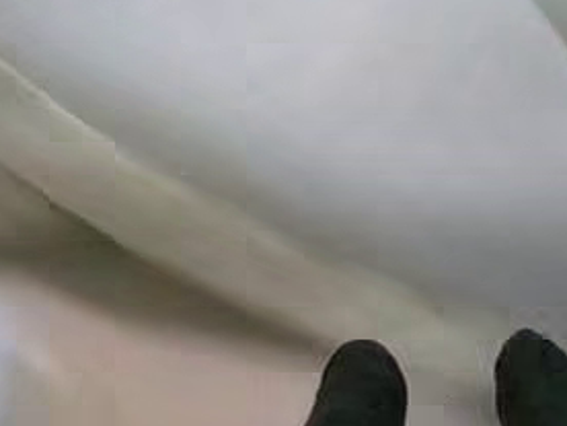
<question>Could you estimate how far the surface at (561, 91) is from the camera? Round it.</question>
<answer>That's 22 cm.</answer>
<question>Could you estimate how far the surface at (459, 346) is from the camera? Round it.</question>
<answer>That's 23 cm.</answer>
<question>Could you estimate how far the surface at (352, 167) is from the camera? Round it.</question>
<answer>That's 21 cm.</answer>
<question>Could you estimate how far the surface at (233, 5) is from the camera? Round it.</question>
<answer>That's 21 cm.</answer>
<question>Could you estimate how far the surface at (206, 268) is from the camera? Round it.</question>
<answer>That's 24 cm.</answer>
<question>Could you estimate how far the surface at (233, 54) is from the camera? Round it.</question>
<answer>That's 21 cm.</answer>
